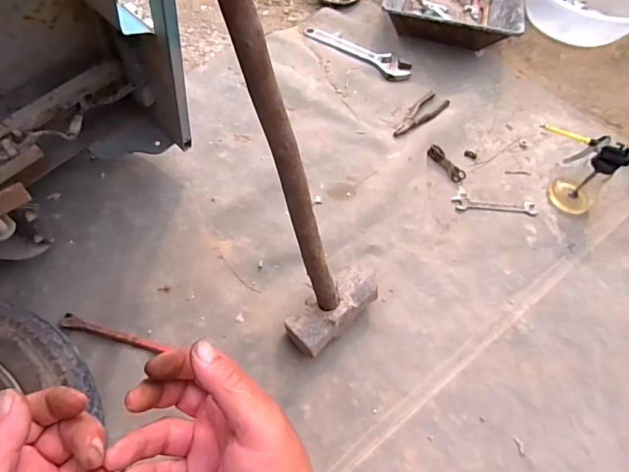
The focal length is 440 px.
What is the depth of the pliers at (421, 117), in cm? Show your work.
Edges: (394, 138), (445, 99)
Real size across the view ≈ 14.0 cm
Size in the image = √((445 - 394)² + (138 - 99)²) = 64 px
Distance from the camera = focal length · real size / size in the image = 440 · 14.0 / 64 = 96.2 cm
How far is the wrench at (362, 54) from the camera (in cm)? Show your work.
Edges: (311, 27), (408, 78)
Real size across the view ≈ 26.9 cm
Size in the image = √((408 - 311)² + (78 - 27)²) = 110 px
Distance from the camera = focal length · real size / size in the image = 440 · 26.9 / 110 = 107.6 cm
